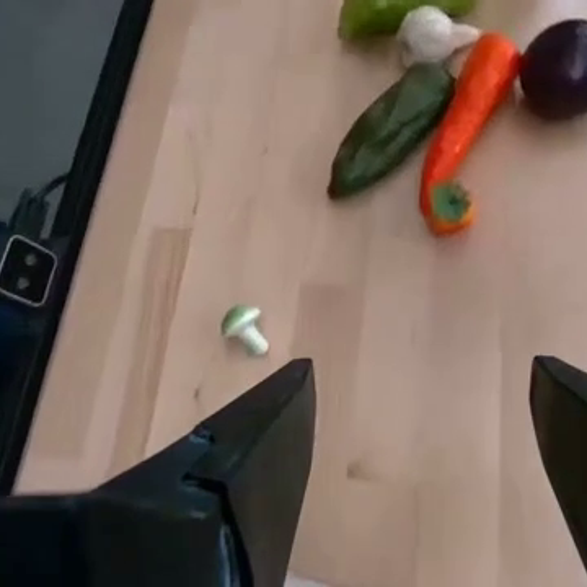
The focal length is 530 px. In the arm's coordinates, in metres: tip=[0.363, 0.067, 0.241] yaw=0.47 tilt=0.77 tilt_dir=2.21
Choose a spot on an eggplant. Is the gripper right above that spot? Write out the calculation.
Eggplant: pixel (573, 56)
Where the gripper would land: (448, 473)
Error right in the picture ≈ 0.102 m
Error up in the picture ≈ 0.265 m
Picture right, in the arm's axes = (cos(yaw), sin(yaw)) = (cos(0.47), sin(0.47)) = (0.892, 0.453)
Picture up, in the arm's axes = (-sin(yaw), cos(yaw)) = (-0.453, 0.892)
Move = error right × picture right + error up × picture up = 0.102 × (0.892, 0.453) + 0.265 × (-0.453, 0.892) = (-0.029, 0.283) m
Goal = tip + move = (0.363, 0.067) + (-0.029, 0.283) = (0.334, 0.350) m
Length of the move = √((-0.029)² + 0.283²) = 0.284 m
Lined up (within 0.02 m)? 0.284 ≥ 0.02, so no
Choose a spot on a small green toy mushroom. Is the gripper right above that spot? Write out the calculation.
Small green toy mushroom: pixel (238, 328)
Where the gripper would land: (448, 473)
Error right in the picture ≈ -0.134 m
Error up in the picture ≈ 0.093 m
Picture right, in the arm's axes = (cos(yaw), sin(yaw)) = (cos(0.47), sin(0.47)) = (0.892, 0.453)
Picture up, in the arm's axes = (-sin(yaw), cos(yaw)) = (-0.453, 0.892)
Move = error right × picture right + error up × picture up = -0.134 × (0.892, 0.453) + 0.093 × (-0.453, 0.892) = (-0.162, 0.022) m
Goal = tip + move = (0.363, 0.067) + (-0.162, 0.022) = (0.201, 0.089) m
Length of the move = √((-0.162)² + 0.022²) = 0.163 m
Lined up (within 0.02 m)? 0.163 ≥ 0.02, so no
